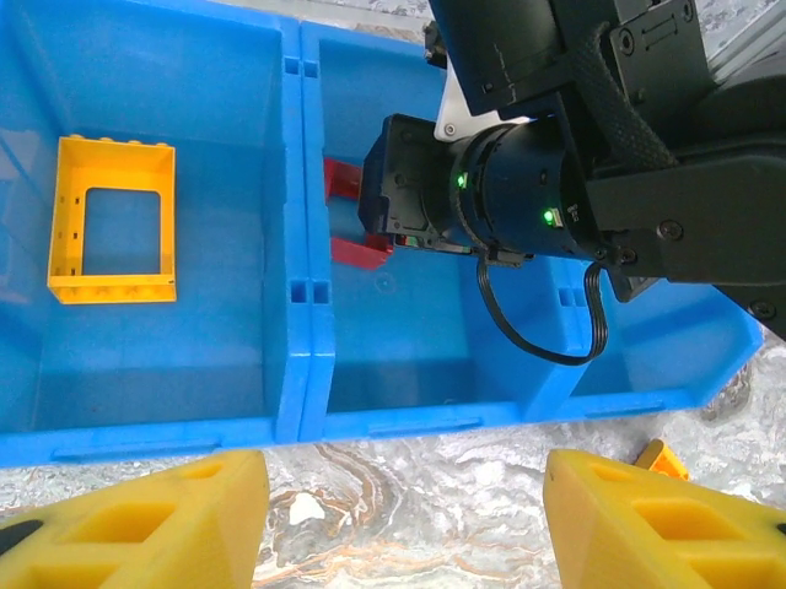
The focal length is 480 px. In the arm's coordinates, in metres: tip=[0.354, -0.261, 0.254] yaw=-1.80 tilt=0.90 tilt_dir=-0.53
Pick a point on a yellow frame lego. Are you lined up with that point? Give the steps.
Yellow frame lego: pixel (112, 221)
Spot straight below the gripper: (274, 492)
Offset right in the image: about -0.121 m
Offset up in the image: about 0.164 m
Image right, in the arm's axes = (cos(yaw), sin(yaw)) = (cos(-1.80), sin(-1.80)) = (-0.227, -0.974)
Image up, in the arm's axes = (-sin(yaw), cos(yaw)) = (0.974, -0.227)
Move = offset right * image right + offset up * image up = -0.121 * (-0.227, -0.974) + 0.164 * (0.974, -0.227) = (0.187, 0.081) m
Goal = tip + move = (0.354, -0.261) + (0.187, 0.081) = (0.541, -0.180) m
Length of the move = sqrt(0.187^2 + 0.081^2) = 0.204 m
Lined up (within 0.02 m)? 0.204 >= 0.02, so no
